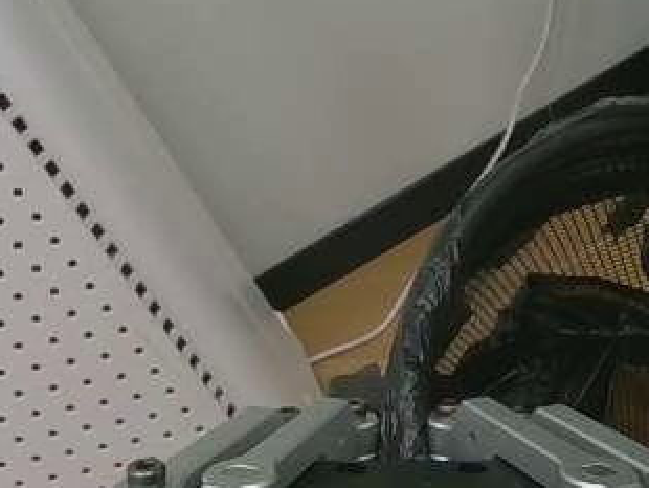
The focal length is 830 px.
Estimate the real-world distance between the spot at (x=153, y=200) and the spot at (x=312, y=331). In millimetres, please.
513 millimetres.
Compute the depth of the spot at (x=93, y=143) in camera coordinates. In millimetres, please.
458 millimetres.
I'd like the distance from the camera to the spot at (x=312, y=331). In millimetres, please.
985 millimetres.
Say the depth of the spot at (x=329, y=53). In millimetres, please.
960 millimetres.
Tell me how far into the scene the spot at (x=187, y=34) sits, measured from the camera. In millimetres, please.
925 millimetres.
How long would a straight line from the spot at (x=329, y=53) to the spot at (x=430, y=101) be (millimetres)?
139 millimetres.
